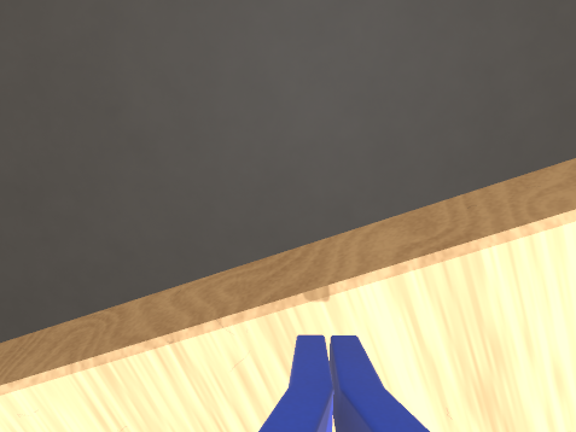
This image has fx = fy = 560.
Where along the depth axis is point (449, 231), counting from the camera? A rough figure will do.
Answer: 6 inches.
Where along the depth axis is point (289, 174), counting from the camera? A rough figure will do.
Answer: 33 inches.
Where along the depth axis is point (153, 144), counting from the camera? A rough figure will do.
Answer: 33 inches.
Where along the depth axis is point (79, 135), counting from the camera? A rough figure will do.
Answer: 32 inches.
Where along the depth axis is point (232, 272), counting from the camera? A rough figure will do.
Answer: 7 inches.
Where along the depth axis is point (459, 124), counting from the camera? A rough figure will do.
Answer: 32 inches.
